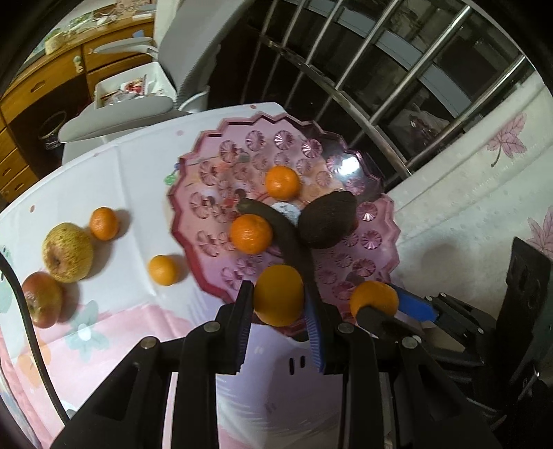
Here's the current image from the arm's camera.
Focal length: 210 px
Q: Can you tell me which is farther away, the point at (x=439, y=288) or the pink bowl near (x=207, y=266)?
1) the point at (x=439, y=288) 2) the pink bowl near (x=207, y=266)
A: 1)
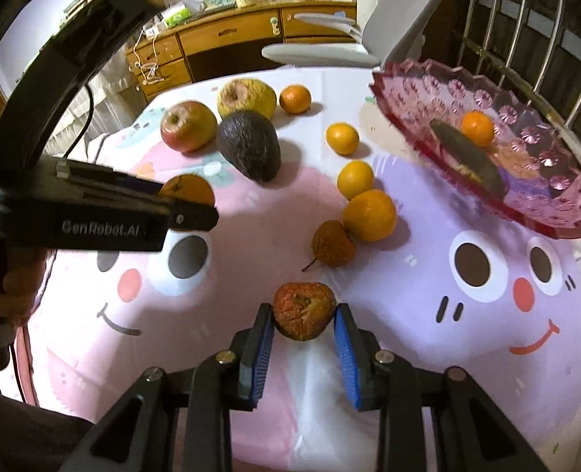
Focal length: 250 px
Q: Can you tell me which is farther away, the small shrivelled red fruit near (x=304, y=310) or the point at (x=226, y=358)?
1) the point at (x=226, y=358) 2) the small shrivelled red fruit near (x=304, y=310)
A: 2)
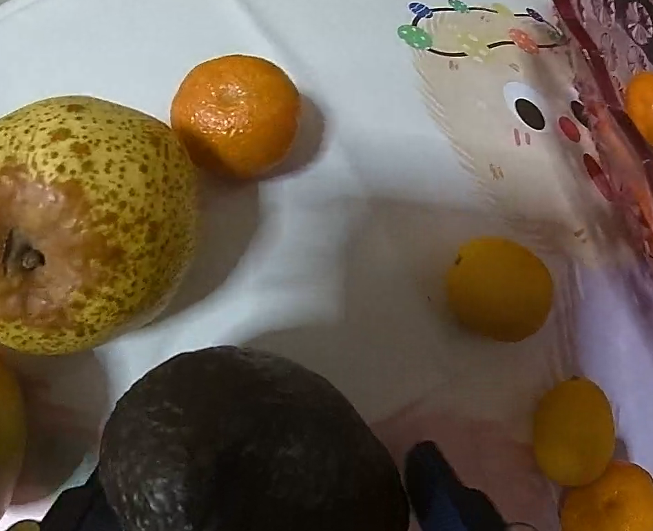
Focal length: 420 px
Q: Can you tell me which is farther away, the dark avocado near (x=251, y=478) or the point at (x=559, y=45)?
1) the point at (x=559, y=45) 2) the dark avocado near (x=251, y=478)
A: 1)
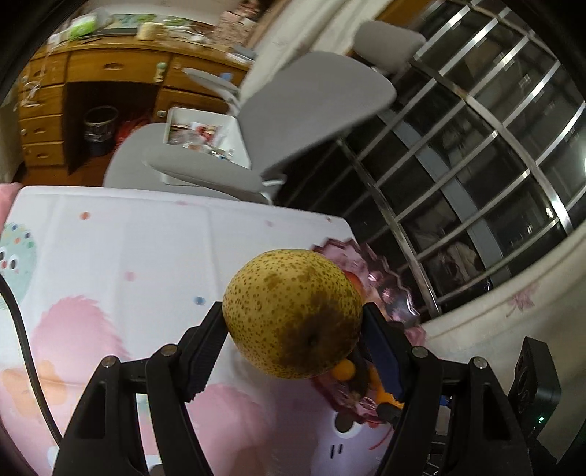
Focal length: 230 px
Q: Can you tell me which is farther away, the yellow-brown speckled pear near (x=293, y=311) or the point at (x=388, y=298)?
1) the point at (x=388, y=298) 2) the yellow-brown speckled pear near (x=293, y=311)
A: 1)
